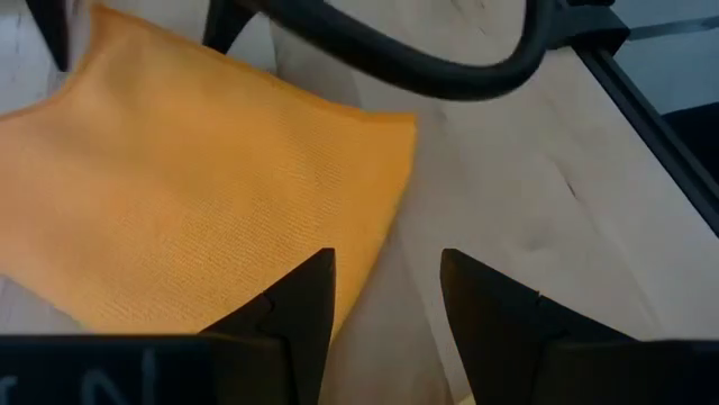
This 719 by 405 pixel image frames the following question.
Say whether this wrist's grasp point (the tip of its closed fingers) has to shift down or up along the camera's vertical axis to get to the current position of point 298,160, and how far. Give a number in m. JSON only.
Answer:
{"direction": "up", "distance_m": 0.042}

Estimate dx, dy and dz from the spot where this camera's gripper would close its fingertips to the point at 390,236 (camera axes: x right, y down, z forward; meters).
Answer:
(0.003, -0.004, 0.065)

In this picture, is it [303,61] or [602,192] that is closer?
[602,192]

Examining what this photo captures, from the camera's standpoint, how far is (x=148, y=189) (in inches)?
7.06

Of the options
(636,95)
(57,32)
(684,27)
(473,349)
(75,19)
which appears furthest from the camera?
(684,27)

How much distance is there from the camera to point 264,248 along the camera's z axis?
0.168m

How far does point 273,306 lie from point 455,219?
5.03 inches

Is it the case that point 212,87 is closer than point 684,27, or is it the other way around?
point 212,87

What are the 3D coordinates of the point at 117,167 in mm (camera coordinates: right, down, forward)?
(-125, -20, 184)

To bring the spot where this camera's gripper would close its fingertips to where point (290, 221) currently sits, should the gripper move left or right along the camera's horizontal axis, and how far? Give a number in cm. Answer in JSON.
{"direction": "left", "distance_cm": 4.5}

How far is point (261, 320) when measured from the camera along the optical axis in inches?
2.51

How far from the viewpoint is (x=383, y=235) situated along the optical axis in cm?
17.2

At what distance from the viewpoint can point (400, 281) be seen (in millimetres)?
164

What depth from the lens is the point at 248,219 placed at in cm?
17.4

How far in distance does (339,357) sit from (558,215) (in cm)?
12.6

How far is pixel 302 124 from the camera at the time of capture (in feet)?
0.642

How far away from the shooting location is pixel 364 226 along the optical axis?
0.569ft

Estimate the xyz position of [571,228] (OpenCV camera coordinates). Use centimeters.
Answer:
(10.2, 1.1, 17.7)

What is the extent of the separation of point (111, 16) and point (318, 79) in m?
0.138

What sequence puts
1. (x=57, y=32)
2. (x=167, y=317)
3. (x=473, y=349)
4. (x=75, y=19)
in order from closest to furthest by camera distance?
(x=473, y=349), (x=167, y=317), (x=57, y=32), (x=75, y=19)

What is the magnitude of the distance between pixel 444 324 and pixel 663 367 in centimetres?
12.2

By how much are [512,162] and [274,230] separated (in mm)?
130

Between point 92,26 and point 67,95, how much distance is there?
6.0 cm

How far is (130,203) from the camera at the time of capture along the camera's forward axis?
17.6cm

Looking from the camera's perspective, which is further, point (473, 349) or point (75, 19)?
point (75, 19)

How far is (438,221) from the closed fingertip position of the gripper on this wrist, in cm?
7.5

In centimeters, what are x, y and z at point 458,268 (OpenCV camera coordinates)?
(2.4, 1.5, 9.0)
